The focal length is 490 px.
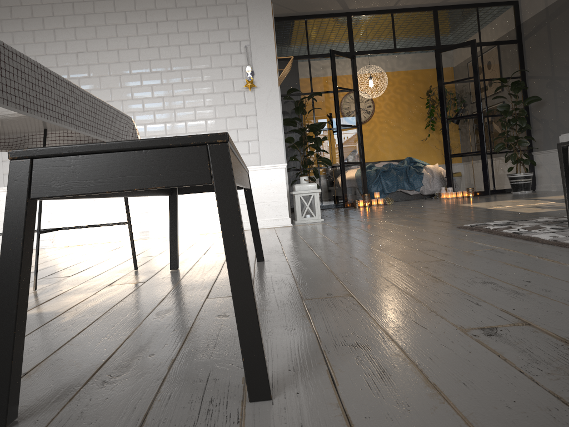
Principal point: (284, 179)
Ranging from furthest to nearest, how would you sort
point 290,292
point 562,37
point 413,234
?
1. point 562,37
2. point 413,234
3. point 290,292

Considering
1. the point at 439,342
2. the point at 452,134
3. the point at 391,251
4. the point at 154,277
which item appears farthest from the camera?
the point at 452,134

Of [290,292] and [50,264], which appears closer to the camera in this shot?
[290,292]

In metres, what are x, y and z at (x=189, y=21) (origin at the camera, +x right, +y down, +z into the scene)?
(-0.90, -1.50, 4.67)

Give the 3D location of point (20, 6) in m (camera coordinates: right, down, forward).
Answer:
(-2.47, -1.62, 4.60)

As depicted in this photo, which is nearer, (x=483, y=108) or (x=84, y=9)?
(x=84, y=9)

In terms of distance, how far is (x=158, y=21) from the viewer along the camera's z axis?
4.66 metres

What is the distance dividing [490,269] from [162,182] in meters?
1.34

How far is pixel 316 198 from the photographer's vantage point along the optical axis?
4.92m

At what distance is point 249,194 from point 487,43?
6.64 m

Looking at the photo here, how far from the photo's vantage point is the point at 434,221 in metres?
3.83

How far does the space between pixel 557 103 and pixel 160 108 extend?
556cm

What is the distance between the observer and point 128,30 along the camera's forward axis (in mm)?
4634

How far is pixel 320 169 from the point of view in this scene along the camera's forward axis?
752 cm

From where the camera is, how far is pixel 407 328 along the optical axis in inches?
44.7

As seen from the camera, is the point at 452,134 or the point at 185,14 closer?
the point at 185,14

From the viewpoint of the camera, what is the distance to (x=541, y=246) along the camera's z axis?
7.04 feet

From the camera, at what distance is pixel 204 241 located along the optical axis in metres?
3.87

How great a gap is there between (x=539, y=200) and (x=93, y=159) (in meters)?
5.35

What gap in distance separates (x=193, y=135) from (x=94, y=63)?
4.20 m

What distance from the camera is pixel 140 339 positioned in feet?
4.07

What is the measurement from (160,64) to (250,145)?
114 cm

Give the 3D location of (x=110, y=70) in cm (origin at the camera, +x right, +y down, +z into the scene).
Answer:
(-163, -103, 462)
